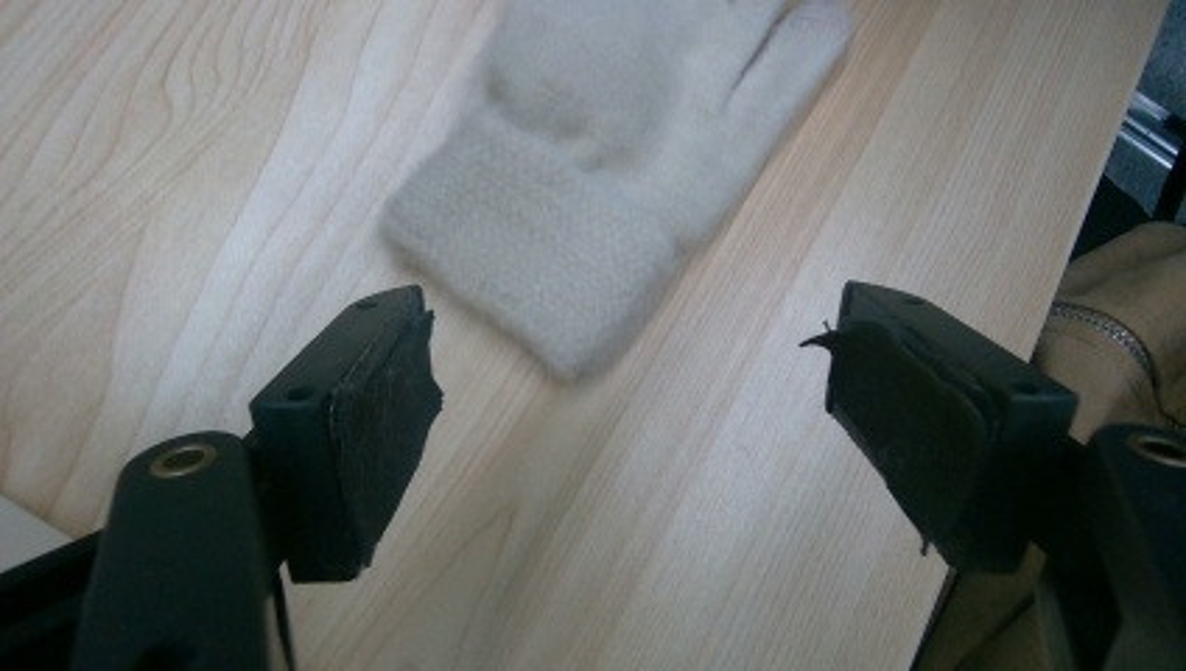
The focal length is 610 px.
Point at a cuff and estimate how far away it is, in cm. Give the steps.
Position in the image: (560, 258)
Opposite edges: (428, 160), (641, 324)
Size in pixels = sqrt((641 - 428)^2 + (324 - 160)^2) = 269 px
Actual size ≈ 7.7 cm
Distance = focal length * actual size / size in pixels = 610 * 7.7 / 269 = 17.5 cm
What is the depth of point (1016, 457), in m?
0.071
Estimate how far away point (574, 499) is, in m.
0.172
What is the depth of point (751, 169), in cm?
19.8
